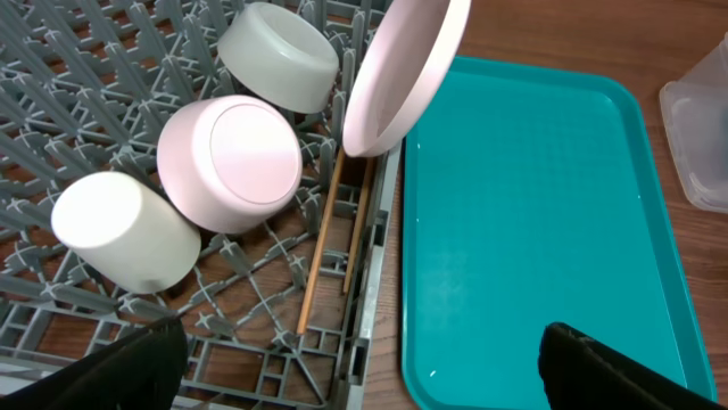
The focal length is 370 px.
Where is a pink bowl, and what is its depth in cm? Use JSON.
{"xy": [231, 160], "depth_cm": 27.7}
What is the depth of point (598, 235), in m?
0.415
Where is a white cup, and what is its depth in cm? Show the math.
Pixel: (125, 231)
Endpoints: (67, 188), (186, 275)
Size in pixels = √((186 − 67)² + (275 − 188)²) = 147 px
True size ≈ 10.4 cm
Distance from the camera = focal length × true size ÷ size in pixels = 370 × 10.4 ÷ 147 = 26.2 cm
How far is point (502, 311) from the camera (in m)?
0.370
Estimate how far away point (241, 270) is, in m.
0.333
